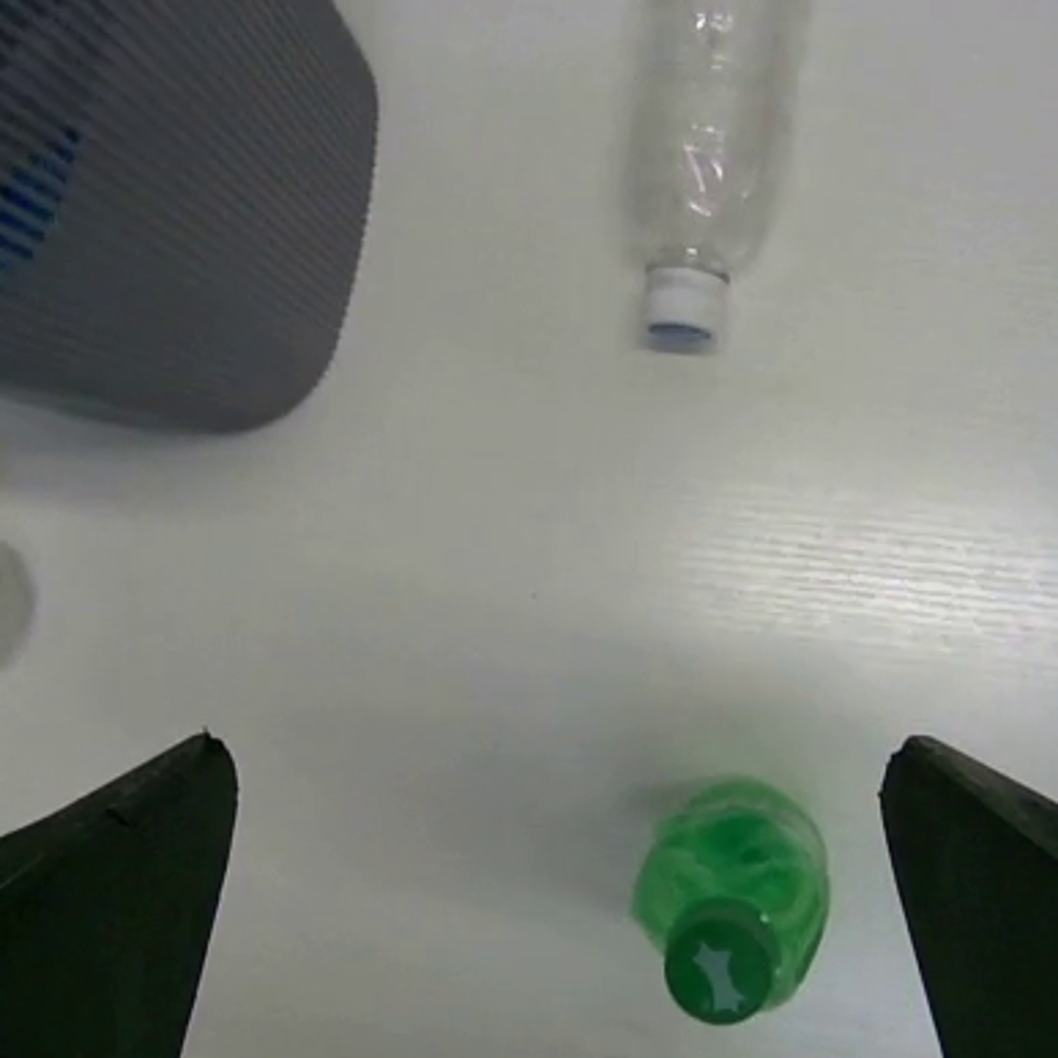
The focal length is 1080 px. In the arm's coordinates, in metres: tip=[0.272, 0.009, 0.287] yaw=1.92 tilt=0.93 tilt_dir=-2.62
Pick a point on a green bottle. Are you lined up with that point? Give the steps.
Green bottle: pixel (731, 884)
Spot straight below the gripper: (724, 698)
Gap right in the image ≈ 0.012 m
Gap up in the image ≈ -0.050 m
Image right, in the arm's axes = (cos(yaw), sin(yaw)) = (cos(1.92), sin(1.92)) = (-0.342, 0.940)
Image up, in the arm's axes = (-sin(yaw), cos(yaw)) = (-0.940, -0.342)
Move = gap right × image right + gap up × image up = 0.012 × (-0.342, 0.940) + (-0.050) × (-0.940, -0.342) = (0.043, 0.028) m
Goal = tip + move = (0.272, 0.009) + (0.043, 0.028) = (0.315, 0.037) m
Length of the move = √(0.043² + 0.028²) = 0.051 m
Lined up (within 0.02 m)? 0.051 ≥ 0.02, so no
